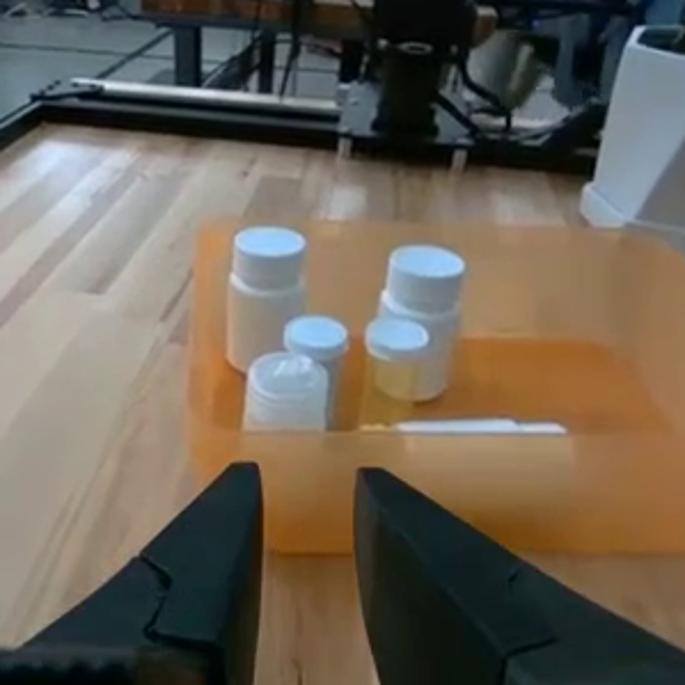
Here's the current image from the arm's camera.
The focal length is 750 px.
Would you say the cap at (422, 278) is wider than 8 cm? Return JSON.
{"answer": false}
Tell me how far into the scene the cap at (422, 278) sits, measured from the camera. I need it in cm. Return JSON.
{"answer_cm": 34.6}
